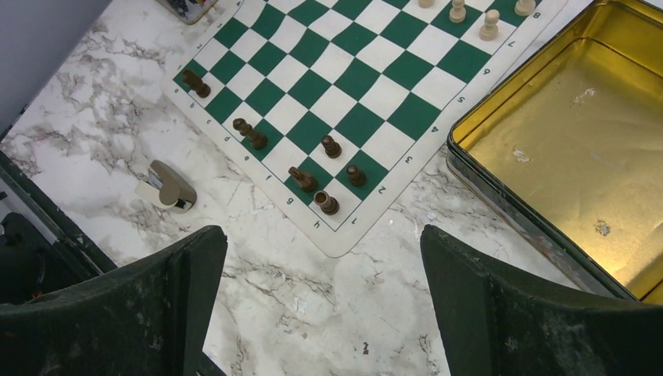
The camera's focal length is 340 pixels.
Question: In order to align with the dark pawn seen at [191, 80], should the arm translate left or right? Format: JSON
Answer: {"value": "left"}

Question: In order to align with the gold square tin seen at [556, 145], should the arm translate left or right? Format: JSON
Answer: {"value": "right"}

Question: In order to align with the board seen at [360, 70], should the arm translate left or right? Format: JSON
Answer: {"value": "right"}

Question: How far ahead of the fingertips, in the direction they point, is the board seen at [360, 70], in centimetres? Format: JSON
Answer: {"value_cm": 24.0}

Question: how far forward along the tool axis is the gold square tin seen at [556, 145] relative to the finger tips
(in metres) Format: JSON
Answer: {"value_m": 0.124}

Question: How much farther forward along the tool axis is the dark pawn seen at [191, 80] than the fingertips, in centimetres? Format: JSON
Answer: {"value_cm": 25.5}

